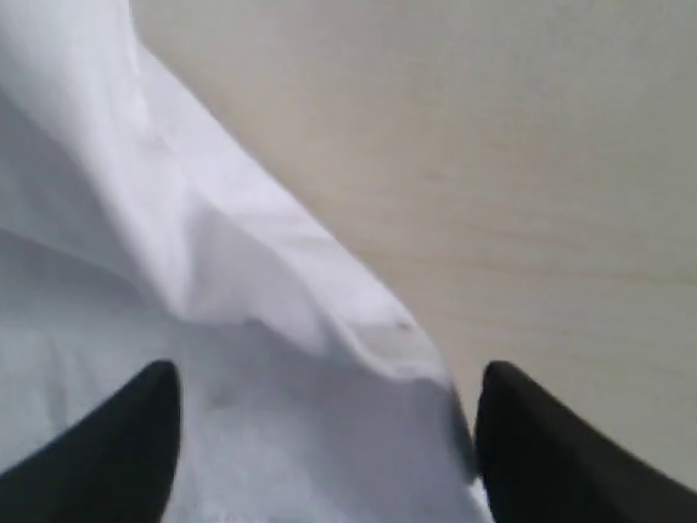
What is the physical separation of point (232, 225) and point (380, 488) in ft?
0.247

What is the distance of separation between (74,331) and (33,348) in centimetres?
1.4

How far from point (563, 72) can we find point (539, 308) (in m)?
0.053

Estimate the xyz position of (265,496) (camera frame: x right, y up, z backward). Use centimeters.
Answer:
(-2.3, -6.4, -16.5)

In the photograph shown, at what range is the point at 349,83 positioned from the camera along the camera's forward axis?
0.119 meters

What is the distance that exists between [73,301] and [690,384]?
149 mm

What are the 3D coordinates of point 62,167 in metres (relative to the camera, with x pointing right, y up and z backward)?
(-0.063, 0.021, -0.131)

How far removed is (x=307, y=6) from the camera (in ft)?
0.371

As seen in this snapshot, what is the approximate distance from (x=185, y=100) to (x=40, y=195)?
0.138 ft

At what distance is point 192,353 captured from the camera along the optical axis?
0.501ft

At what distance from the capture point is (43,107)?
0.125 m

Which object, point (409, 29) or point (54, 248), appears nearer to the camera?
point (409, 29)

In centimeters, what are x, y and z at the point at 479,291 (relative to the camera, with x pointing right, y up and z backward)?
(3.0, -0.7, -13.9)

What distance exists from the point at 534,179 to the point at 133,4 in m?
0.088

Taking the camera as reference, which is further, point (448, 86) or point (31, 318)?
point (31, 318)

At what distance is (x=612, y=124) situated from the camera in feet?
0.378

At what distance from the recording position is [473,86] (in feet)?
0.381

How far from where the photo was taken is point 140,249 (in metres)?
0.136

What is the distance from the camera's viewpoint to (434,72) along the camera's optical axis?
4.57 inches

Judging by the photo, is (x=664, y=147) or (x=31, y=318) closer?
(x=664, y=147)

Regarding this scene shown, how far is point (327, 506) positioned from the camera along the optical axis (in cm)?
16.3
